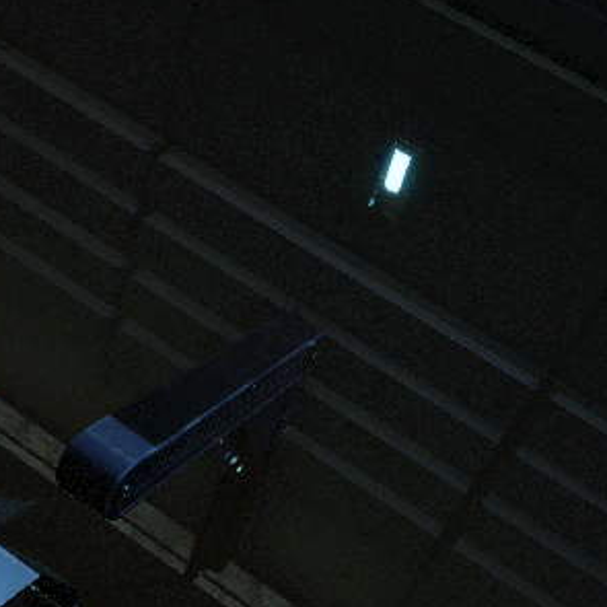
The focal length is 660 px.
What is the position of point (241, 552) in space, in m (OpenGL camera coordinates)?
(-0.97, -4.24, -11.40)

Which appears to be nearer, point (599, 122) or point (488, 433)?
point (599, 122)

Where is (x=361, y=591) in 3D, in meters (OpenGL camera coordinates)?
(0.95, -4.60, -10.30)

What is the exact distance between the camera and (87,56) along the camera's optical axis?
969 centimetres

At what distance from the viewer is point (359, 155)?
803 centimetres

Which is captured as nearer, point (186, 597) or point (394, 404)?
point (394, 404)

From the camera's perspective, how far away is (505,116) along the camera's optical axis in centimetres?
677

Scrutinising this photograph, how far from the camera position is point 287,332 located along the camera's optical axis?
28.0ft

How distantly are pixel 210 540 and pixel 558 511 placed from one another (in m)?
5.36

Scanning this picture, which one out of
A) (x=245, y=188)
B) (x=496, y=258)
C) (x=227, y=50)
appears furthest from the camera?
(x=245, y=188)

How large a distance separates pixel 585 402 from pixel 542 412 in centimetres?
54

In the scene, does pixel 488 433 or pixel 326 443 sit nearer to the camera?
pixel 488 433

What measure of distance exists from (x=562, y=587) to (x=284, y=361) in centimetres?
476

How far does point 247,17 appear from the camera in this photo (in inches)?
325

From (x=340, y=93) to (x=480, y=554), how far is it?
6350mm

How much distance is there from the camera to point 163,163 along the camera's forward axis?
933 cm

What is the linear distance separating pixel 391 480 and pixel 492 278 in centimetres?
328

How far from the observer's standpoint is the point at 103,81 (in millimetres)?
9685

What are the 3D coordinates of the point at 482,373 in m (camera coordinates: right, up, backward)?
(2.21, -0.86, -7.80)

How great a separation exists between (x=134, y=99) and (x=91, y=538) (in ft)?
22.0

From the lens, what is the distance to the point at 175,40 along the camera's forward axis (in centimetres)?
889

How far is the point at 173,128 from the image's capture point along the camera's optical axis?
9.33 meters

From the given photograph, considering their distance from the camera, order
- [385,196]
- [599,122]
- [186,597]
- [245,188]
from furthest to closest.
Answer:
1. [186,597]
2. [245,188]
3. [385,196]
4. [599,122]
